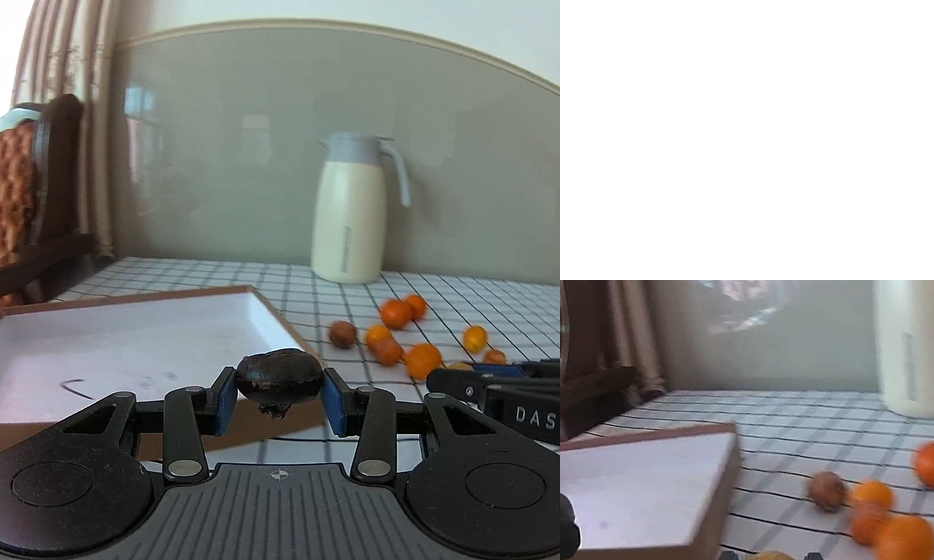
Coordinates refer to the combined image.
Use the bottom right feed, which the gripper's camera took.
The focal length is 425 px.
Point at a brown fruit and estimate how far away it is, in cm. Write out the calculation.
Pixel: (827, 491)
Edge pixels: (812, 476), (843, 507)
Size in pixels = √((843 - 812)² + (507 - 476)²) = 44 px
Actual size ≈ 3.4 cm
Depth = focal length · actual size / size in pixels = 425 · 3.4 / 44 = 32.8 cm
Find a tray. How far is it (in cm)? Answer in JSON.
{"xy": [623, 485], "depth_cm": 41.8}
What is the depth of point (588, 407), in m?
0.728
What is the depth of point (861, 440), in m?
0.455
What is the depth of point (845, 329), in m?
0.632
